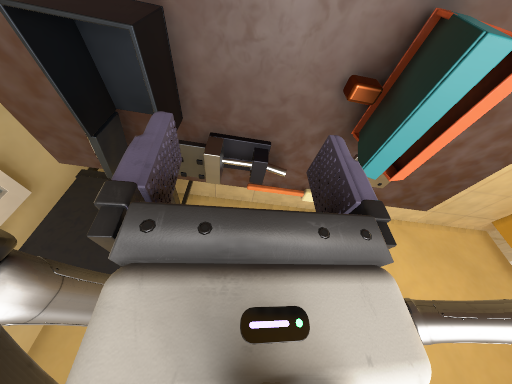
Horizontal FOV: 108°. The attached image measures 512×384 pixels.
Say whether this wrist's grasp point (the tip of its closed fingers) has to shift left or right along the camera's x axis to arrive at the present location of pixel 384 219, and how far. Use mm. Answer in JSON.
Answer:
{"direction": "right", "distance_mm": 62}

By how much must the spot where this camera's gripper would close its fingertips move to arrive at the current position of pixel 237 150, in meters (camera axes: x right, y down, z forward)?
(-0.042, -0.071, 0.329)

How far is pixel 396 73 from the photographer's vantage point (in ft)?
1.013

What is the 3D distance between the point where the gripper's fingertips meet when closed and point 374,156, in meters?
0.259

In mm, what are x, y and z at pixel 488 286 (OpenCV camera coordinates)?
(2388, 971, 1916)

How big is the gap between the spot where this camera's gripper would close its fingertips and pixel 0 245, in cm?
24.8

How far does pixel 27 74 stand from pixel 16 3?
0.235m

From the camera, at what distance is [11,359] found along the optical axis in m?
0.077

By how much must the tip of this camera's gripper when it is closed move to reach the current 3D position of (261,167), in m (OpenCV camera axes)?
(0.016, -0.026, 0.305)

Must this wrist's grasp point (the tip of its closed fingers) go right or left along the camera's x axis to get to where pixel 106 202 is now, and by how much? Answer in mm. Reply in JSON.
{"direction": "left", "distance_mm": 50}

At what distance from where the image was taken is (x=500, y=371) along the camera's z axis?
4.905 feet

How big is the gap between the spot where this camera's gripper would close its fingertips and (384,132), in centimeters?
26.6

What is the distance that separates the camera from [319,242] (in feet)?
0.220

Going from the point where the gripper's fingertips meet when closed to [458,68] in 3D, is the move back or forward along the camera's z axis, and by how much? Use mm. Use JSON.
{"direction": "forward", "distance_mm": 67}

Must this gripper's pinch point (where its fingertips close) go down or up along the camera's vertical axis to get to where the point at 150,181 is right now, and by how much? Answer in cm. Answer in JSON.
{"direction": "down", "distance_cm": 2.6}

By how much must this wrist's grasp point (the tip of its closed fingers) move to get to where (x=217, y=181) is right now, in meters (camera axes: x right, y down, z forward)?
(-0.092, 0.004, 0.334)

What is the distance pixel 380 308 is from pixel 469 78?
28.1 cm

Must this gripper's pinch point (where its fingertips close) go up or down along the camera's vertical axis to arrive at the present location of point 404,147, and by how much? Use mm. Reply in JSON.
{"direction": "up", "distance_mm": 34}

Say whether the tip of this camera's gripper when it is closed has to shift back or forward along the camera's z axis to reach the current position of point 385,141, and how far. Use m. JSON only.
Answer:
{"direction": "forward", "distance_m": 0.149}

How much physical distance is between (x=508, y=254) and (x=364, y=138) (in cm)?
471.7
